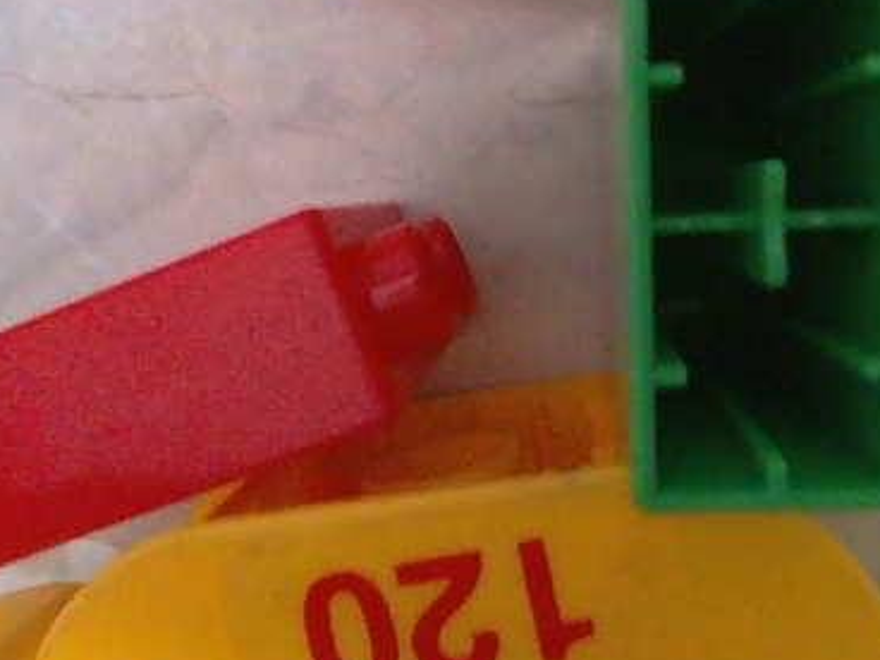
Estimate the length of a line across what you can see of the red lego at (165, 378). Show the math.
Real size ≈ 1.5 cm
Endpoints: (128, 283), (209, 488)
Apparent size = √((209 − 128)² + (488 − 283)²) = 220 px
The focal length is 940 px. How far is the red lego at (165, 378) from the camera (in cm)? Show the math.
Distance from the camera = focal length × real size / apparent size = 940 × 1.5 / 220 = 6.4 cm
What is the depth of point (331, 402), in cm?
6.3
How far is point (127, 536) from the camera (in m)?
0.10
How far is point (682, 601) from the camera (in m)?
0.06
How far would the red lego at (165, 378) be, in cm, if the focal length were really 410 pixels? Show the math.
Distance from the camera = focal length × real size / apparent size = 410 × 1.5 / 220 = 2.8 cm
